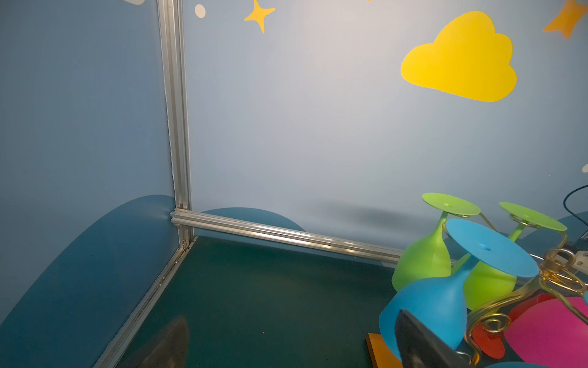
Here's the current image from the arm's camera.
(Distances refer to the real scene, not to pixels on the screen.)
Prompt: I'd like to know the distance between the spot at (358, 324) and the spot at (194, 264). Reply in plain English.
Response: The distance from the spot at (358, 324) to the spot at (194, 264) is 16.9 inches.

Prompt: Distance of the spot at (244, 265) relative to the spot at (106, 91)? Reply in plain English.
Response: The actual distance between the spot at (106, 91) and the spot at (244, 265) is close to 17.1 inches.

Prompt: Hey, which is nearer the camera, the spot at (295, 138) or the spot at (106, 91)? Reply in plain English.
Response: Measured from the camera, the closer of the spot at (295, 138) and the spot at (106, 91) is the spot at (106, 91).

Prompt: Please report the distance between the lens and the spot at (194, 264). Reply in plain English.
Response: The spot at (194, 264) has a depth from the camera of 21.3 inches.

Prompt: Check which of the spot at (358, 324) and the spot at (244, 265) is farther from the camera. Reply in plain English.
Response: From the camera's viewpoint, the farther of the spot at (358, 324) and the spot at (244, 265) is the spot at (244, 265).

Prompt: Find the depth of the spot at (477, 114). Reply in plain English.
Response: In camera coordinates, the spot at (477, 114) has a depth of 18.6 inches.

